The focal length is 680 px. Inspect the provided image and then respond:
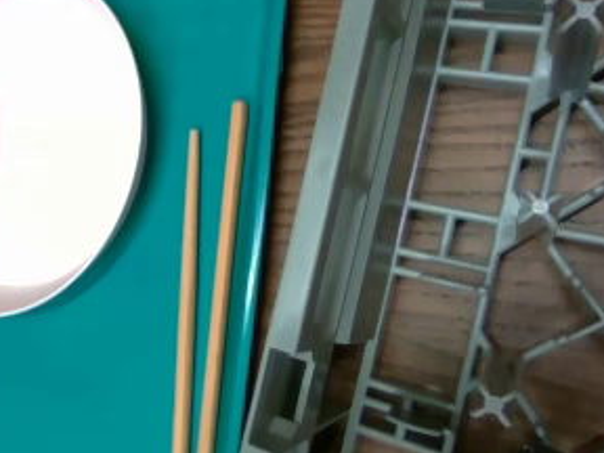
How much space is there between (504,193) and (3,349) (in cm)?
25.6

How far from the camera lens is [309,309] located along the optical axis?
19.7cm

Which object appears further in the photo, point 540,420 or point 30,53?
point 30,53

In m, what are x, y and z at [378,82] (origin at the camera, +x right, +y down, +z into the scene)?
(0.023, -0.045, 0.221)

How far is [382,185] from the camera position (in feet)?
0.773

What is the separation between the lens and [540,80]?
26.4 cm

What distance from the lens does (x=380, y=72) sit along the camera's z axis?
8.60 inches

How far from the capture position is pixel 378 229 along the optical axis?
0.799ft

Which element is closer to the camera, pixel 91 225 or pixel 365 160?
pixel 365 160

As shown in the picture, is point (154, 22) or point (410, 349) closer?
point (410, 349)

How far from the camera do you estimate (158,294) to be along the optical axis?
31.6 cm

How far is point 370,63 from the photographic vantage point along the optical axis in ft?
0.660

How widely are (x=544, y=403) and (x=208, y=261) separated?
14.4 centimetres

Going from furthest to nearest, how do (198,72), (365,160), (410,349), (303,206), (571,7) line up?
(198,72) → (410,349) → (571,7) → (365,160) → (303,206)

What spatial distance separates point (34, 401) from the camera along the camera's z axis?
1.096 feet

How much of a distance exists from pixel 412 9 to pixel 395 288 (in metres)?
0.108

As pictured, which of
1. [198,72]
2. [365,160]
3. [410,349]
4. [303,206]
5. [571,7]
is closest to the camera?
[303,206]

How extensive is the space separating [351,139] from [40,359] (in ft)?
0.725

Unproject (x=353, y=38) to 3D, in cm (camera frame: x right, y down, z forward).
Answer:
(1.4, -5.3, 19.7)

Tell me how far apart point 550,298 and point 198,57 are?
0.182m

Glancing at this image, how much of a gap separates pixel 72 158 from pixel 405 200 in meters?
0.166

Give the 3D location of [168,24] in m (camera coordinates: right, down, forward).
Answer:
(-0.065, -0.099, 0.325)

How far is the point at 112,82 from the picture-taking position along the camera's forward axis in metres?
0.324
